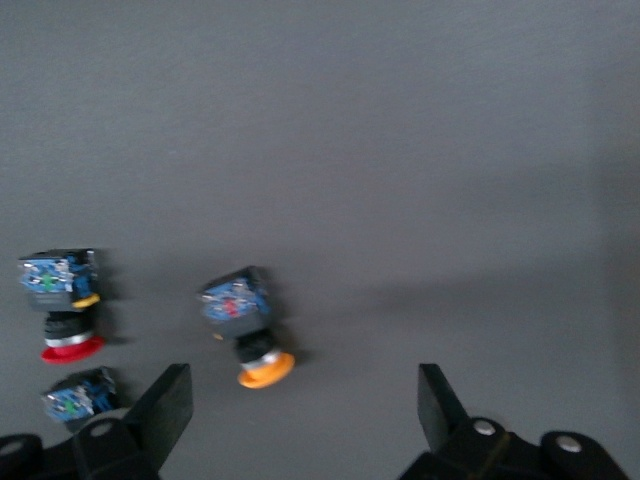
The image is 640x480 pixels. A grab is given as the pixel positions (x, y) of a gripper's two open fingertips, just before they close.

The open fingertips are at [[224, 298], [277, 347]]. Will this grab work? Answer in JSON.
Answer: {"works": false, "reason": "too_narrow"}

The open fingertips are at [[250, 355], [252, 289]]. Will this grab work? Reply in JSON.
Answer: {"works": false, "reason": "too_narrow"}

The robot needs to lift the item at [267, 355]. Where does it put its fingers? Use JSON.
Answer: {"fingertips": [[187, 311], [305, 322]]}

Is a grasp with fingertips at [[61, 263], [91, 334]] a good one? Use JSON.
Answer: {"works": false, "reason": "too_narrow"}

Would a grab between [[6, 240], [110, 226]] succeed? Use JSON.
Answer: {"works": false, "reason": "slips"}

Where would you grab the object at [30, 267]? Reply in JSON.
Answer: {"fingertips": [[27, 304], [127, 295]]}

